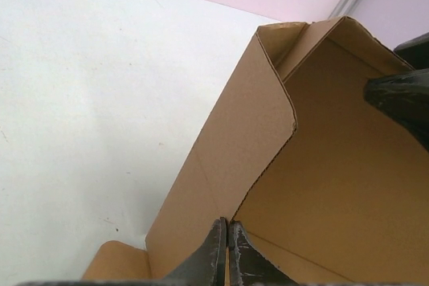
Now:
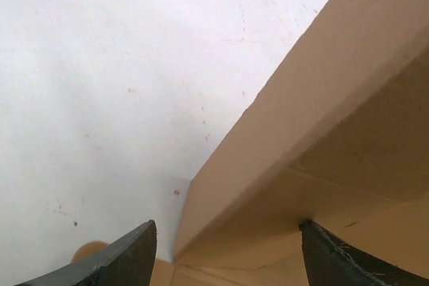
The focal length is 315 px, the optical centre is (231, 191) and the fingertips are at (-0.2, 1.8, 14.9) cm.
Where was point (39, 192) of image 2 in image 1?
[95, 207]
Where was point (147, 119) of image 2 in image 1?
[171, 164]
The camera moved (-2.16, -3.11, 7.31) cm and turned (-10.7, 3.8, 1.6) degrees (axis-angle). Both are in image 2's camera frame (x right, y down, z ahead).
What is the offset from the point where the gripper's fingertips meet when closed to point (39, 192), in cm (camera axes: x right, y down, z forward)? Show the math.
Match in image 1: (95, 207)
Lens distortion: small
Corrected for the turn = (95, 207) rotated by (10.7, -3.8, -1.6) degrees = (68, 152)
Disparity in y = 152 - 192 = -40 px
Pixels from centre = 152 - 191 = -39 px
Depth = (focal length × move down - pixels from centre × move ahead) / disparity = (315 × (-3.11) - (-39) × 7.31) / (-40) = (-979.65 - (-285.09)) / (-40) = -694.56 / (-40) = 17.4 cm
Right of the camera = (x - centre x) × depth / focal length = (39 - 231) × 17.4 / 315 = -10.6 cm
Down from the camera = (y - centre y) × depth / focal length = (192 - 191) × 17.4 / 315 = 0.1 cm
Offset = (right, down, depth) - fingertips = (-10.6, 0.1, 17.4) - (-0.2, 1.8, 14.9) = (-10.4, -1.7, 2.5) cm
If I closed now, would that point be between the fingertips? no
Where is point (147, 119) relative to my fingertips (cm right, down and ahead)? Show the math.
Match in image 1: (171, 164)
Lens distortion: small
Corrected for the turn = (171, 164) rotated by (10.7, -3.8, -1.6) degrees = (145, 104)
Disparity in y = 104 - 119 = -15 px
Pixels from centre = 104 - 191 = -87 px
Depth = (focal length × move down - pixels from centre × move ahead) / disparity = (315 × (-3.11) - (-87) × 7.31) / (-15) = (-979.65 - (-635.97)) / (-15) = -343.68 / (-15) = 22.9 cm
Right of the camera = (x - centre x) × depth / focal length = (147 - 231) × 22.9 / 315 = -6.1 cm
Down from the camera = (y - centre y) × depth / focal length = (119 - 191) × 22.9 / 315 = -5.2 cm
Offset = (right, down, depth) - fingertips = (-6.1, -5.2, 22.9) - (-0.2, 1.8, 14.9) = (-5.9, -7.0, 8.0) cm
If I closed now, would that point be between the fingertips? no
